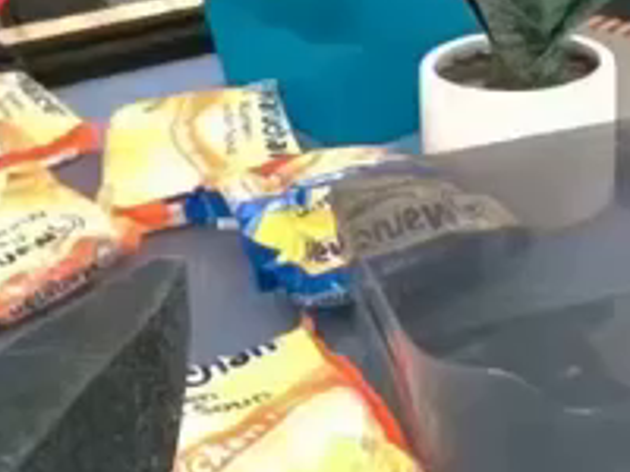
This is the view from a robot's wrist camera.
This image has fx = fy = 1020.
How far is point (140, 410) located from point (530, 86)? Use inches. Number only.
16.8
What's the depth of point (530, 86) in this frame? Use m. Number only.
0.493
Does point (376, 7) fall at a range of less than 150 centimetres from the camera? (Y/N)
Y
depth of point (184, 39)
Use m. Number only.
0.797
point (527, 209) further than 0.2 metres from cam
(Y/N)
Y
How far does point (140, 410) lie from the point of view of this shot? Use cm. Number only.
9.2
